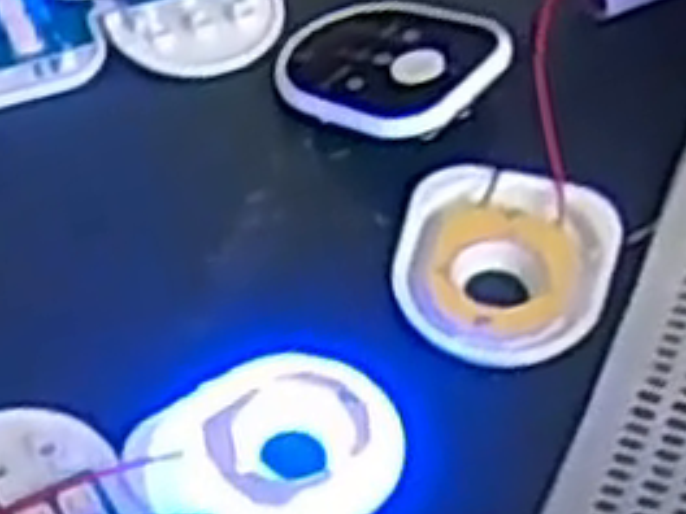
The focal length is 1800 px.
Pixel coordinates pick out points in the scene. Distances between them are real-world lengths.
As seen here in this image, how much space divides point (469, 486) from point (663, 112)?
129 mm

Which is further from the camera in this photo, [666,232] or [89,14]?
[89,14]

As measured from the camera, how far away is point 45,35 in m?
0.477

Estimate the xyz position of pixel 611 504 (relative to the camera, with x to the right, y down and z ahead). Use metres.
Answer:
(0.057, 0.053, 0.394)

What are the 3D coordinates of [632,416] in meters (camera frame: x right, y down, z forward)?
(0.063, 0.035, 0.409)

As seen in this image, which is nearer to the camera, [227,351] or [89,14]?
[227,351]

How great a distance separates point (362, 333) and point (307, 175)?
57mm

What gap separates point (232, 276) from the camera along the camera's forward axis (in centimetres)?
43.6

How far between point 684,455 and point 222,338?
0.106 metres

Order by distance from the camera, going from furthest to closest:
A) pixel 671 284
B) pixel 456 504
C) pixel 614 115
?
pixel 614 115 > pixel 671 284 > pixel 456 504

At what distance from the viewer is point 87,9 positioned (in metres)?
0.486

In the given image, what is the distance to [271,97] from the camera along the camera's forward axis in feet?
1.555

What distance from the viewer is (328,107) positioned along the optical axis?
0.461 m

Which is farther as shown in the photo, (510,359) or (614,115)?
(614,115)

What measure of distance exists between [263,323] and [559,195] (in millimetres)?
80

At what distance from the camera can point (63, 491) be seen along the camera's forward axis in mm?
379

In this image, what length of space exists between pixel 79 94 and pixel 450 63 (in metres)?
0.099

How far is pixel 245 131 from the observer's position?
1.547 ft

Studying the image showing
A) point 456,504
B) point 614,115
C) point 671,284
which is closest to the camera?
point 456,504

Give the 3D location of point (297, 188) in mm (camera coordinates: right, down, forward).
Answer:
(-11, -17, 454)

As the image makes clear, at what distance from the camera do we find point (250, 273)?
0.436 m

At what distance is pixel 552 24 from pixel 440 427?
0.453 feet

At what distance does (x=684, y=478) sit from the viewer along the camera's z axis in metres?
0.399
